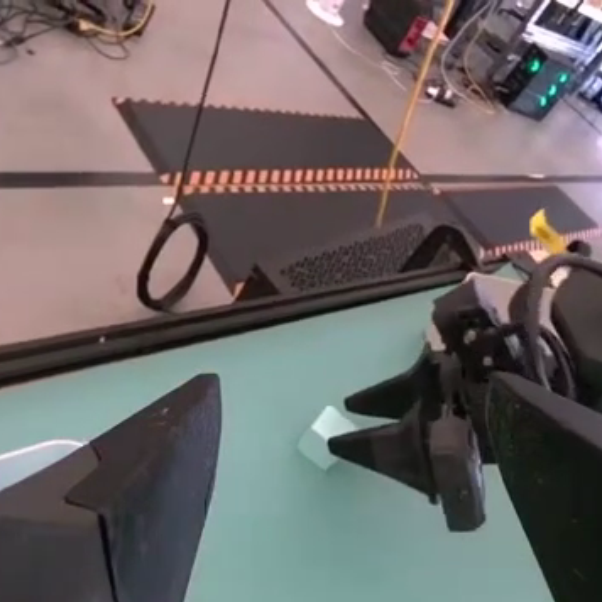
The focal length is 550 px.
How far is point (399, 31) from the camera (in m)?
3.784
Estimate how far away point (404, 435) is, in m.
0.331
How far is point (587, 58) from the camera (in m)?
4.409
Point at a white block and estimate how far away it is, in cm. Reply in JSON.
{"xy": [330, 420], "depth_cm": 40.7}
